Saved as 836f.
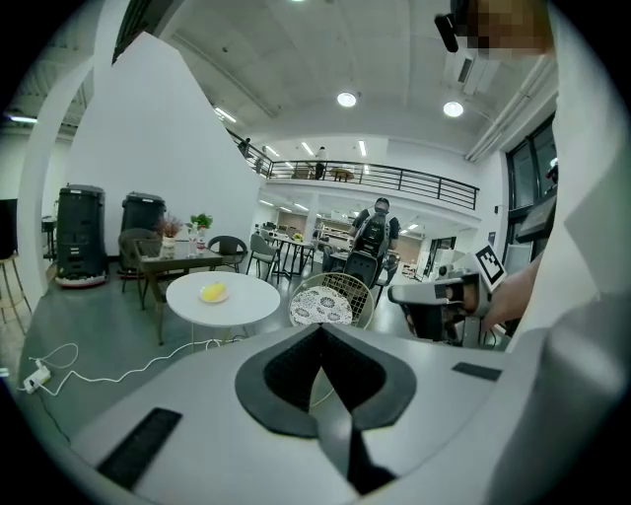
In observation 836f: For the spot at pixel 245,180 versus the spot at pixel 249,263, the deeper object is the spot at pixel 245,180.
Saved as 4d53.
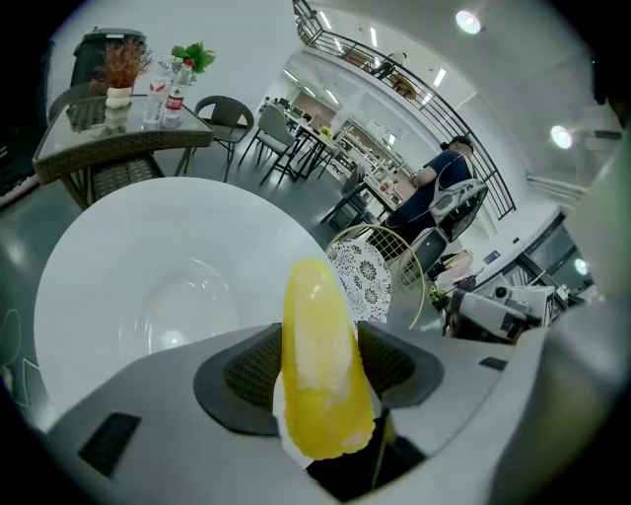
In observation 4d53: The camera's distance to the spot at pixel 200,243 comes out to 0.2m.
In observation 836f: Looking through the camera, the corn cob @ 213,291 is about 0.5m away.
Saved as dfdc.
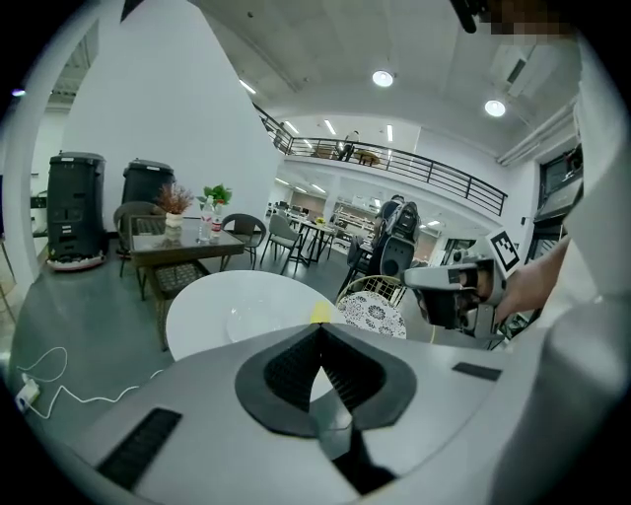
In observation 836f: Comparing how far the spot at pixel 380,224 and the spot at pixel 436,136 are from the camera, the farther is the spot at pixel 436,136.
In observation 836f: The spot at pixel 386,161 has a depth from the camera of 4.4m.
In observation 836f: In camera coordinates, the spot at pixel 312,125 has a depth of 4.8m.
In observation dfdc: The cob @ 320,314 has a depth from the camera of 0.5m.
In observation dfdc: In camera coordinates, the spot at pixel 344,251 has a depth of 4.8m.
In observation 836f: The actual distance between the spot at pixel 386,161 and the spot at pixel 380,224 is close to 4.6m.
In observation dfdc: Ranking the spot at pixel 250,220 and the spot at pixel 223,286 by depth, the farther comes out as the spot at pixel 250,220.
